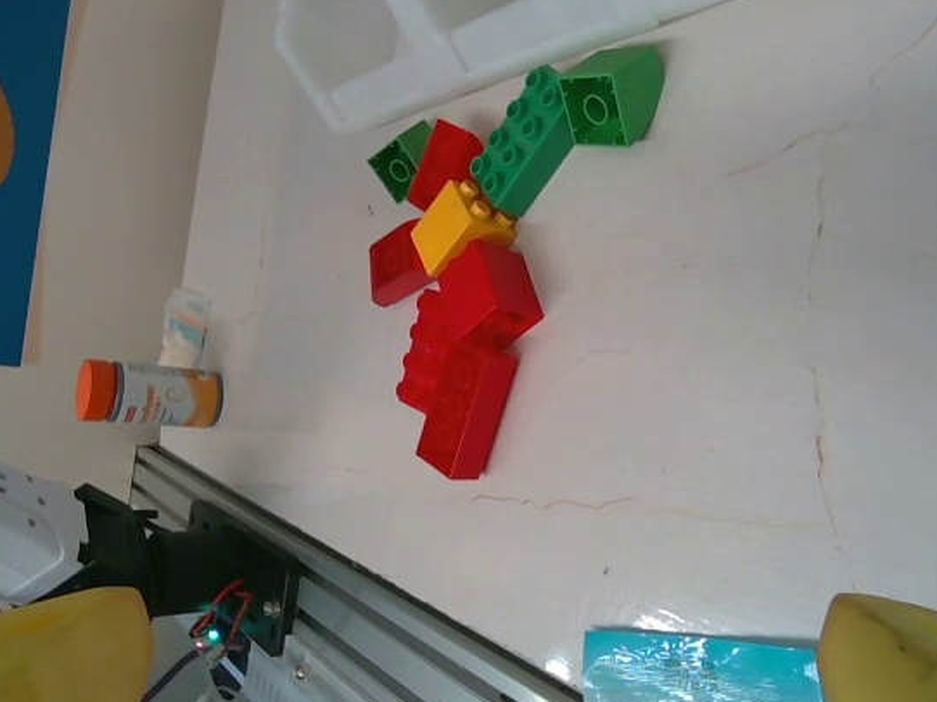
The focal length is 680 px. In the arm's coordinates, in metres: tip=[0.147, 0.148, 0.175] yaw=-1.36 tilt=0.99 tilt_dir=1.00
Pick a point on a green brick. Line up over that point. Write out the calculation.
Green brick: at (611, 94)
Going straight down, the gripper lands at: (890, 552)
Gap right in the picture ~ -0.080 m
Gap up in the picture ~ 0.179 m
Picture right, in the arm's axes = (cos(yaw), sin(yaw)) = (cos(-1.36), sin(-1.36)) = (0.209, -0.978)
Picture up, in the arm's axes = (-sin(yaw), cos(yaw)) = (0.978, 0.209)
Move = gap right * picture right + gap up * picture up = -0.080 * (0.209, -0.978) + 0.179 * (0.978, 0.209) = (0.158, 0.116) m
New position = tip + move = (0.147, 0.148) + (0.158, 0.116) = (0.305, 0.264) m
Length of the move = sqrt(0.158**2 + 0.116**2) = 0.196 m
Lined up before the move (within 0.02 m)? 0.196 >= 0.02, so no
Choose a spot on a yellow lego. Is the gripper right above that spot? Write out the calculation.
Yellow lego: at (457, 216)
Going straight down, the gripper lands at: (890, 552)
Gap right in the picture ~ -0.167 m
Gap up in the picture ~ 0.149 m
Picture right, in the arm's axes = (cos(yaw), sin(yaw)) = (cos(-1.36), sin(-1.36)) = (0.209, -0.978)
Picture up, in the arm's axes = (-sin(yaw), cos(yaw)) = (0.978, 0.209)
Move = gap right * picture right + gap up * picture up = -0.167 * (0.209, -0.978) + 0.149 * (0.978, 0.209) = (0.111, 0.194) m
New position = tip + move = (0.147, 0.148) + (0.111, 0.194) = (0.258, 0.342) m
Length of the move = sqrt(0.111**2 + 0.194**2) = 0.224 m
Lined up (within 0.02 m)? 0.224 >= 0.02, so no
